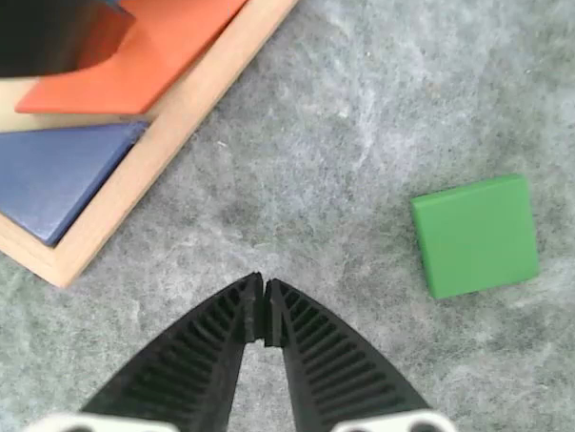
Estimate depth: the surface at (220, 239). 5.7 inches
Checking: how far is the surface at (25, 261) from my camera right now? 5.4 inches
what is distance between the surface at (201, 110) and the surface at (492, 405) 6.0 inches
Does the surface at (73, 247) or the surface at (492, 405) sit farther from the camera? the surface at (492, 405)
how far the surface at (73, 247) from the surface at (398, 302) 4.4 inches
